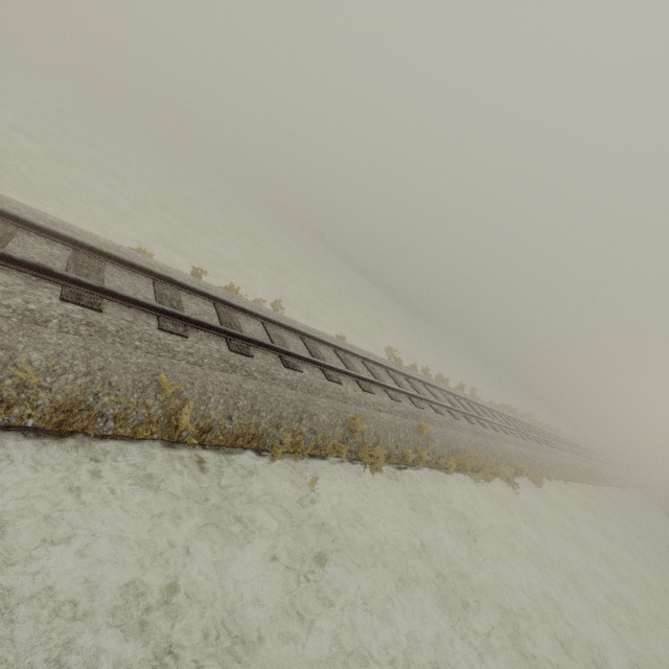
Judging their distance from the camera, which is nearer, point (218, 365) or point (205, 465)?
point (205, 465)

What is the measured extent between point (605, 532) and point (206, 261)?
77.4 feet

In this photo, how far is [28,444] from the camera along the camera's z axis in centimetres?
400

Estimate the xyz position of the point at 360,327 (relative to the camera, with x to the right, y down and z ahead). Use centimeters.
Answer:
(167, -44, 2177)

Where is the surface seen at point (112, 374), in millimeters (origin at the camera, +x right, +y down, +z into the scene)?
(-3123, 566, 4703)

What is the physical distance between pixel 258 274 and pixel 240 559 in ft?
49.7

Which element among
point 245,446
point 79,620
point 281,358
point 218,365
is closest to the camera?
point 79,620

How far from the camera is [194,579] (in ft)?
14.0

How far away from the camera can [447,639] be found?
5.81 metres

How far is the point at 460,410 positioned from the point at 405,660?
1016cm

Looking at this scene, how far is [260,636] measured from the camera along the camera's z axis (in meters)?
4.21

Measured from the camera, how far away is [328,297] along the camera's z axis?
24016mm

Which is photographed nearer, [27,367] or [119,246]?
[27,367]

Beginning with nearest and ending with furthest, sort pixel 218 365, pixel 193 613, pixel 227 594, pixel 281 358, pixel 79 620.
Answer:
1. pixel 79 620
2. pixel 193 613
3. pixel 227 594
4. pixel 218 365
5. pixel 281 358

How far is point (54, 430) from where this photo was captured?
4.14 metres

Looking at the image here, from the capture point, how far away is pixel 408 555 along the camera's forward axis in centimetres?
696

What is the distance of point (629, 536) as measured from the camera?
62.7 feet

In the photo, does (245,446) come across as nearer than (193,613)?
No

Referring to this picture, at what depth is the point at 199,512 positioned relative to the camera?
5059 mm
